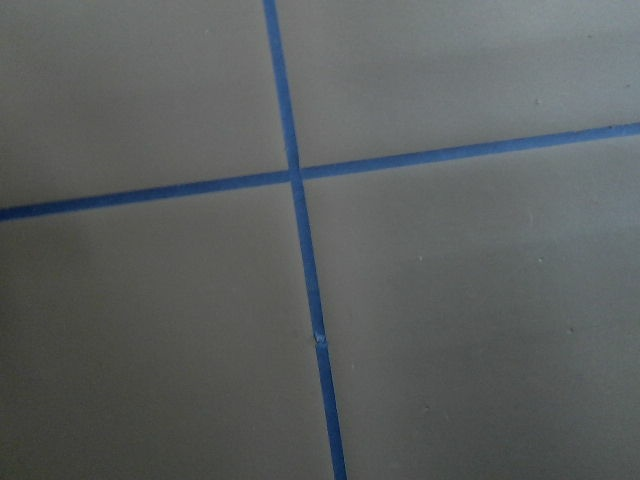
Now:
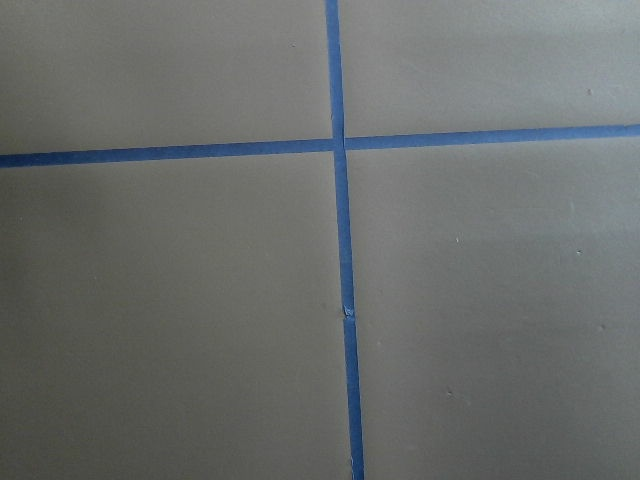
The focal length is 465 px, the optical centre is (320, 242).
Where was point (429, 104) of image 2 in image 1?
[381, 128]
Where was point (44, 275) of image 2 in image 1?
[16, 329]
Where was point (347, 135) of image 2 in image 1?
[302, 165]
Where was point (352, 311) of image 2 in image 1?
[323, 337]
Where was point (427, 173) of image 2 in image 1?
[385, 195]
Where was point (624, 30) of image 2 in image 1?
[565, 38]
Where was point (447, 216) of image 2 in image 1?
[408, 236]
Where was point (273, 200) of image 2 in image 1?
[236, 235]
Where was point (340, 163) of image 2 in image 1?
[298, 193]
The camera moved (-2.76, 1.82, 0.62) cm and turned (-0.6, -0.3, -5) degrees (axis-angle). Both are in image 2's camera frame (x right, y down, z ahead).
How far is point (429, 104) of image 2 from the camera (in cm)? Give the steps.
Same point in image 1: (381, 128)
Lens distortion: small
Corrected for the turn = (381, 128) rotated by (0.6, 0.3, 5) degrees = (394, 129)
Disparity in x = 394 - 429 = -35 px
Pixels from centre = 394 - 320 = 74 px
Depth = (focal length · move right - pixels from centre · move ahead) / disparity = (465 · (-2.76) - 74 · 0.62) / (-35) = (-1283.4 - 45.88) / (-35) = -1329.28 / (-35) = 38.0 cm
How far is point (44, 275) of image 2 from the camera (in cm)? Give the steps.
Same point in image 1: (16, 329)
Lens distortion: small
Corrected for the turn = (16, 329) rotated by (0.6, 0.3, 5) degrees = (14, 297)
Disparity in x = 14 - 44 = -30 px
Pixels from centre = 14 - 320 = -306 px
Depth = (focal length · move right - pixels from centre · move ahead) / disparity = (465 · (-2.76) - (-306) · 0.62) / (-30) = (-1283.4 - (-189.72)) / (-30) = -1093.68 / (-30) = 36.5 cm
